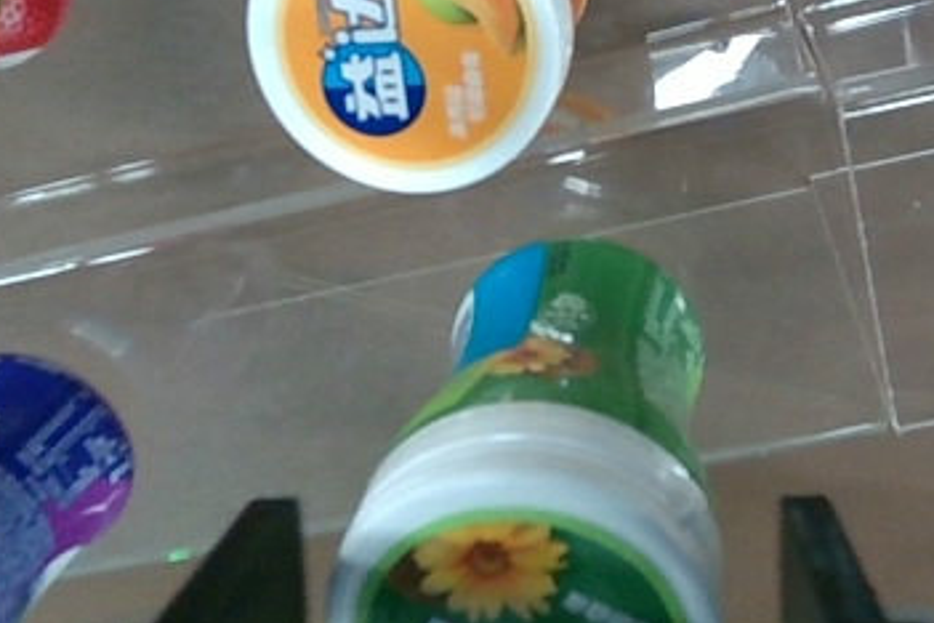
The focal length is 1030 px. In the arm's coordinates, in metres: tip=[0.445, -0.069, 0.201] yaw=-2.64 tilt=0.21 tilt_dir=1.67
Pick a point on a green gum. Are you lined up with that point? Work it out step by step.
Green gum: pixel (538, 576)
Where the gripper would land: (548, 524)
Error right in the image ≈ 0.002 m
Error up in the image ≈ 0.008 m (as if seen from straight overhead; perspective puts the point's pixel below the landing spot)
Image right, in the arm's axes = (cos(yaw), sin(yaw)) = (cos(-2.64), sin(-2.64)) = (-0.877, -0.481)
Image up, in the arm's axes = (-sin(yaw), cos(yaw)) = (0.481, -0.877)
Move = error right · image right + error up · image up = 0.002 · (-0.877, -0.481) + 0.008 · (0.481, -0.877) = (0.002, -0.008) m
New position = tip + move = (0.445, -0.069) + (0.002, -0.008) = (0.447, -0.077) m
Distance to move = √(0.002² + (-0.008)²) = 0.008 m
Lined up (within 0.02 m)? 0.008 < 0.02, so yes
